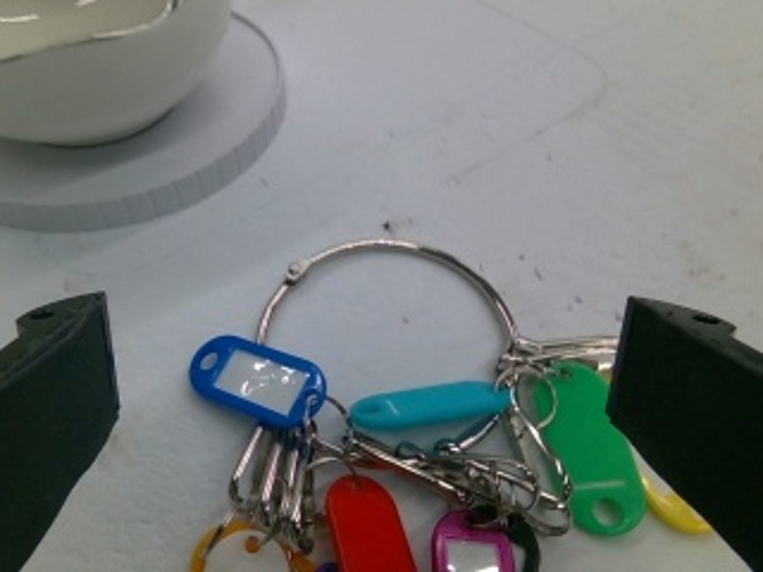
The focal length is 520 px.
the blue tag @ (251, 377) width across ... 2.1 centimeters.
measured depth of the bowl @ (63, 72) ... 16.3 centimeters.
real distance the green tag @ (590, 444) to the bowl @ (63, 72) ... 19.5 centimeters.
